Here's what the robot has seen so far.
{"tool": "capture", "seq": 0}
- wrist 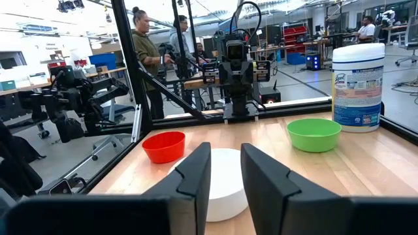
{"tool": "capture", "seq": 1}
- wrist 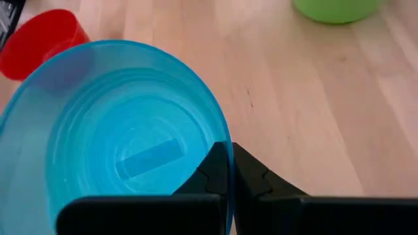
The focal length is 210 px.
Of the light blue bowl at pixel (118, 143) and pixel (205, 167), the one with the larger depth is the light blue bowl at pixel (118, 143).
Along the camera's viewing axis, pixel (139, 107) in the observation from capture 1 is 0.14 m out.
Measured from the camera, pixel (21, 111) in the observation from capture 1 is 0.12 m away.
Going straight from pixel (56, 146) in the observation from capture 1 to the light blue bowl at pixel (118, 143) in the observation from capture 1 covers 0.04 m.
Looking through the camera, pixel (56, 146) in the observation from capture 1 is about 0.13 m away.
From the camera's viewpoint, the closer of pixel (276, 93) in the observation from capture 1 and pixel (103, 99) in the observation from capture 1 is pixel (103, 99) in the observation from capture 1.
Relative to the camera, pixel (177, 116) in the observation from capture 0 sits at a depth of 0.87 m.
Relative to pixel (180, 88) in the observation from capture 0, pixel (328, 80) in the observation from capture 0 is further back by 2.22 m.
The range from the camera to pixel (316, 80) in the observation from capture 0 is 4.47 m.
